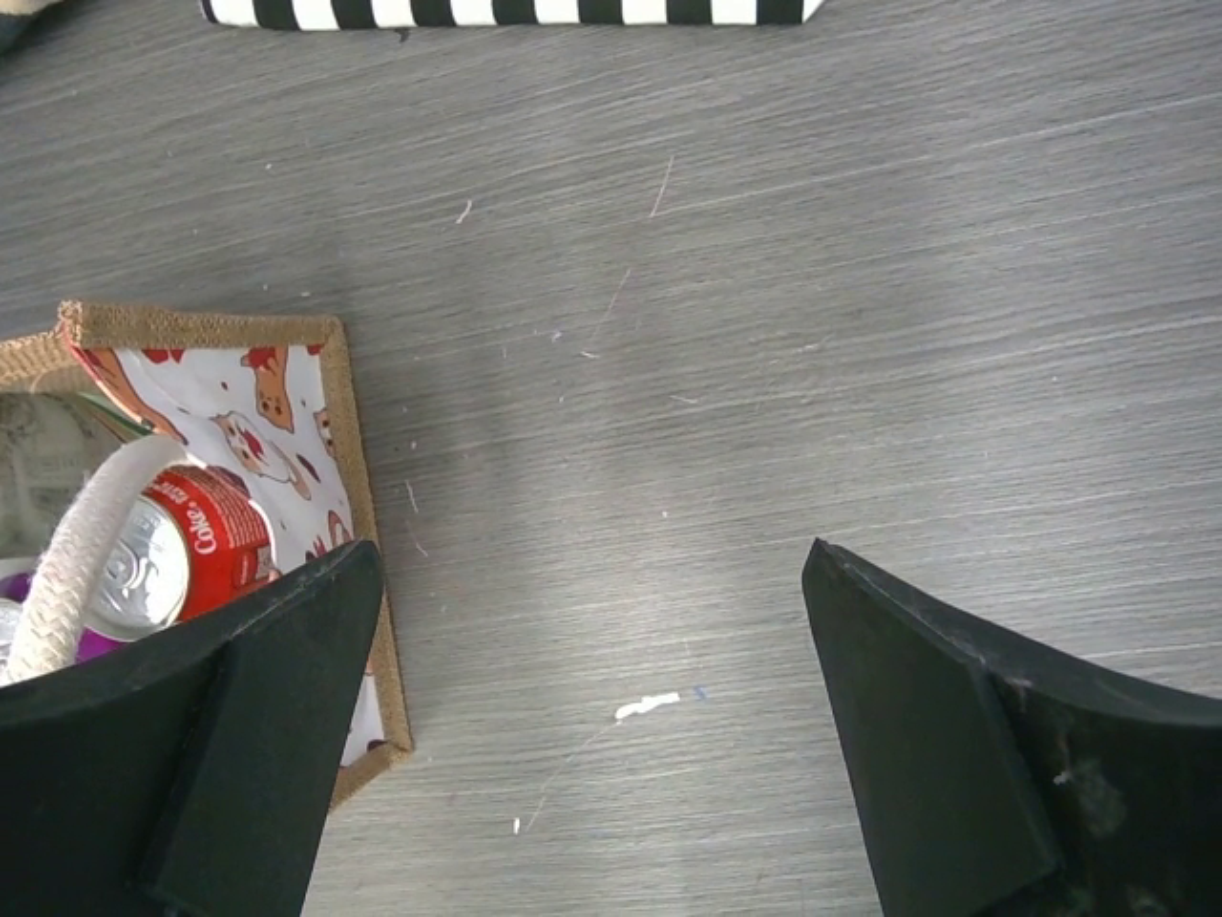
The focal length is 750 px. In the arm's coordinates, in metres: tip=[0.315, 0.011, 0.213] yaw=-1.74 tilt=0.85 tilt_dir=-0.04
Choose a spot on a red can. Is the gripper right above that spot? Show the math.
Red can: at (193, 553)
Spot straight below the gripper: (657, 493)
Error right in the image ≈ -0.153 m
Error up in the image ≈ -0.016 m
Image right, in the arm's axes = (cos(yaw), sin(yaw)) = (cos(-1.74), sin(-1.74)) = (-0.168, -0.986)
Image up, in the arm's axes = (-sin(yaw), cos(yaw)) = (0.986, -0.168)
Move = error right × image right + error up × image up = -0.153 × (-0.168, -0.986) + (-0.016) × (0.986, -0.168) = (0.010, 0.154) m
Goal = tip + move = (0.315, 0.011) + (0.010, 0.154) = (0.325, 0.165) m
Distance to move = √(0.010² + 0.154²) = 0.154 m
Lined up (within 0.02 m)? 0.154 ≥ 0.02, so no
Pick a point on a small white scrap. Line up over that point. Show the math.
Small white scrap: at (652, 702)
Spot straight below the gripper: (657, 493)
Error right in the image ≈ -0.002 m
Error up in the image ≈ -0.100 m
Image right, in the arm's axes = (cos(yaw), sin(yaw)) = (cos(-1.74), sin(-1.74)) = (-0.168, -0.986)
Image up, in the arm's axes = (-sin(yaw), cos(yaw)) = (0.986, -0.168)
Move = error right × image right + error up × image up = -0.002 × (-0.168, -0.986) + (-0.100) × (0.986, -0.168) = (-0.098, 0.019) m
Goal = tip + move = (0.315, 0.011) + (-0.098, 0.019) = (0.217, 0.030) m
Distance to move = √((-0.098)² + 0.019²) = 0.100 m
Lined up already (within 0.02 m)? 0.100 ≥ 0.02, so no
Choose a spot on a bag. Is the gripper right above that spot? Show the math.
Bag: at (249, 400)
Spot straight below the gripper: (657, 493)
Error right in the image ≈ -0.152 m
Error up in the image ≈ 0.039 m
Image right, in the arm's axes = (cos(yaw), sin(yaw)) = (cos(-1.74), sin(-1.74)) = (-0.168, -0.986)
Image up, in the arm's axes = (-sin(yaw), cos(yaw)) = (0.986, -0.168)
Move = error right × image right + error up × image up = -0.152 × (-0.168, -0.986) + 0.039 × (0.986, -0.168) = (0.064, 0.143) m
Goal = tip + move = (0.315, 0.011) + (0.064, 0.143) = (0.379, 0.154) m
Distance to move = √(0.064² + 0.143²) = 0.157 m
Lined up (within 0.02 m)? 0.157 ≥ 0.02, so no
